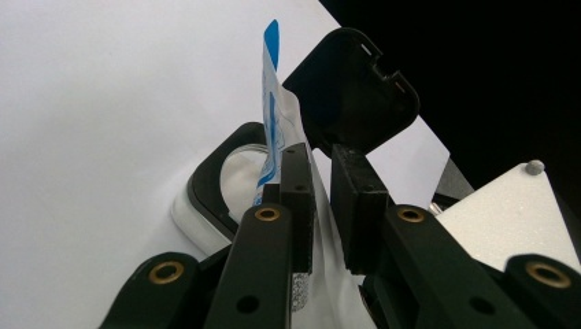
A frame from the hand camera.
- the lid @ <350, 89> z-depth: 7.1 in.
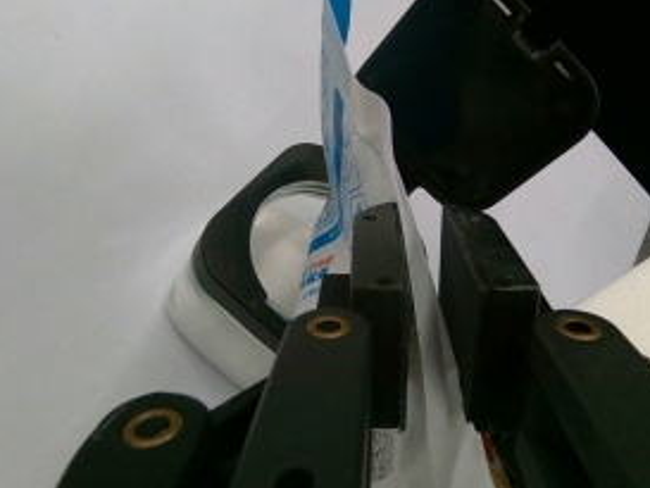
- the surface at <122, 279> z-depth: 9.3 in.
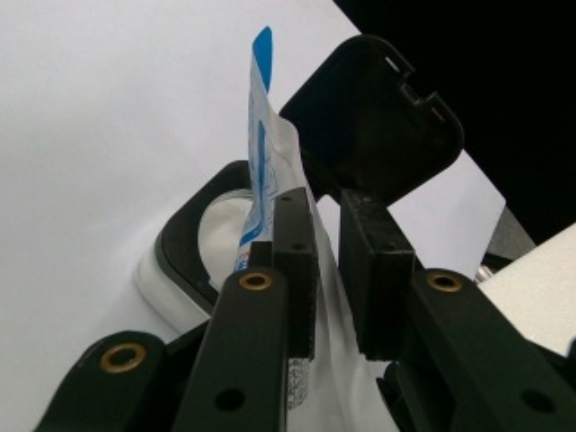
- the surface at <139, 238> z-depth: 9.6 in.
